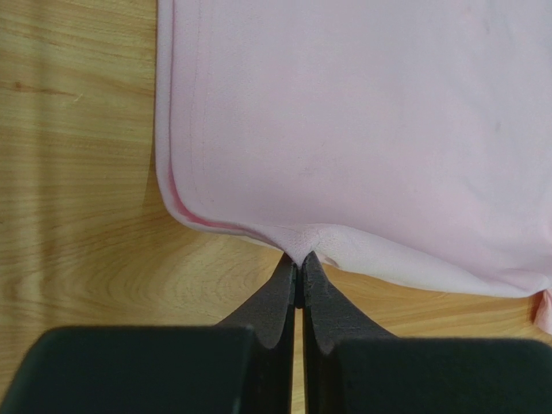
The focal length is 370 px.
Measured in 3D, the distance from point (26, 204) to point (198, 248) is 75 millimeters.
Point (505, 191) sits 327 millimeters from the camera.
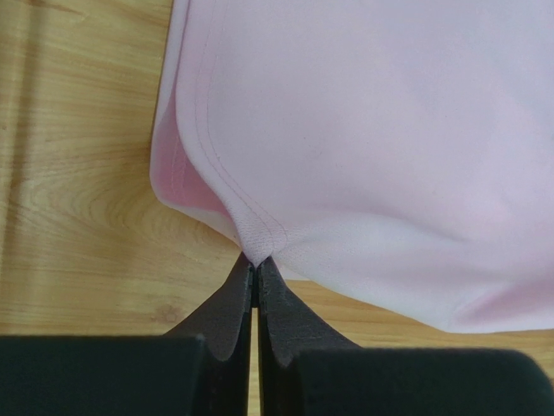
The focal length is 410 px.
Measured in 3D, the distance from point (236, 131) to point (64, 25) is 90 millimeters.
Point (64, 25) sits 171 millimeters from the camera.
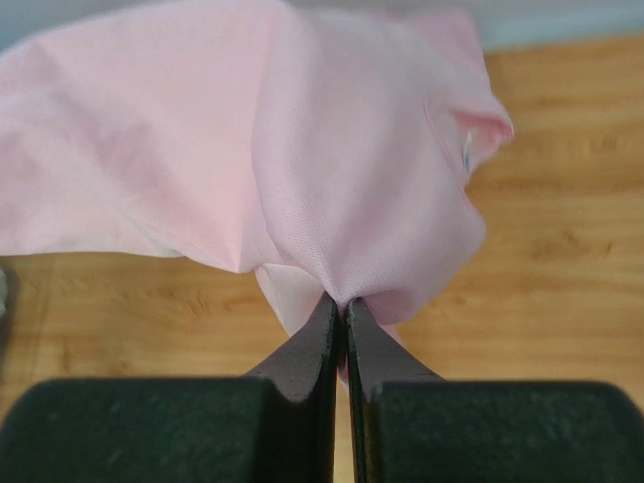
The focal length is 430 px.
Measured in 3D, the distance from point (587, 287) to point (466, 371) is 161 millimeters.
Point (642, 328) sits 426 millimeters from the camera.
